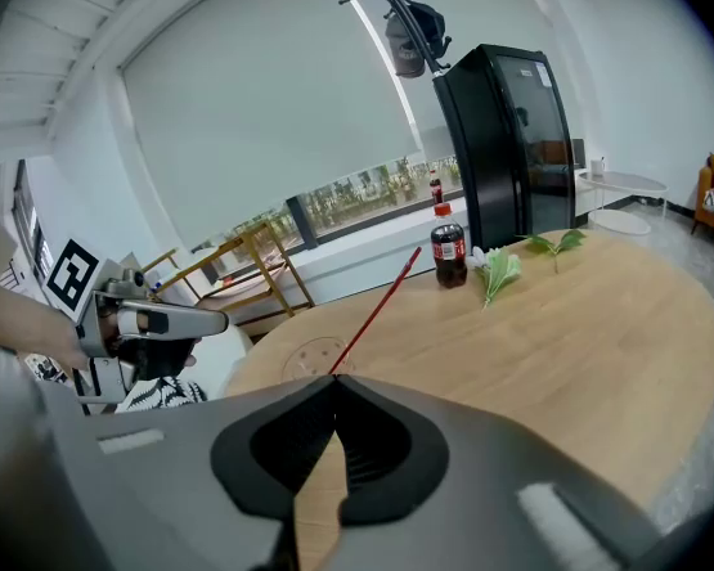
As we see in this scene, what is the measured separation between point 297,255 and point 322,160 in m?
0.619

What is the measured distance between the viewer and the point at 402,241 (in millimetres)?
1011

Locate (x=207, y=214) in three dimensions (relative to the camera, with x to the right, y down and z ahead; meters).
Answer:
(-0.995, -0.478, 1.042)

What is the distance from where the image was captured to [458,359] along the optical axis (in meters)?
0.245

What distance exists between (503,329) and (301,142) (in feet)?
3.948

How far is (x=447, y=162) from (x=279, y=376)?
1422mm

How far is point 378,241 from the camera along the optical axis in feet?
3.288

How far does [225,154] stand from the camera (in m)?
0.882

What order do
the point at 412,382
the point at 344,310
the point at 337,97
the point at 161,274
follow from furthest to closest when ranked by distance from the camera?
the point at 161,274, the point at 337,97, the point at 344,310, the point at 412,382

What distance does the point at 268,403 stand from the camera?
0.069 metres

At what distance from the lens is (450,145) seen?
95.3 cm

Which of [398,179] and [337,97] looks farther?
[398,179]

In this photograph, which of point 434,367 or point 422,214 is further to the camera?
point 422,214

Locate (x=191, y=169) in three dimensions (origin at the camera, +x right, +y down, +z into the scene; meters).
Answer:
(-1.069, -0.760, 0.883)

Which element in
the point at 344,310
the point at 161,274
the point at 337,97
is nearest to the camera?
the point at 344,310

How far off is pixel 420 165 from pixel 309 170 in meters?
0.688

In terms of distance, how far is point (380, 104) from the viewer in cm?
83.3

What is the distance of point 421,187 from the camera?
45.85 inches

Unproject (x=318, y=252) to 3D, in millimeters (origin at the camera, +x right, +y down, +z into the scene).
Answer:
(-232, -199, 1149)

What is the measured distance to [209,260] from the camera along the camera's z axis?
0.578m

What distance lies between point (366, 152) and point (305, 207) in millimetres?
505

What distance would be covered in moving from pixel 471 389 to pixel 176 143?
5.851 ft

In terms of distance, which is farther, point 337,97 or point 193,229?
point 193,229
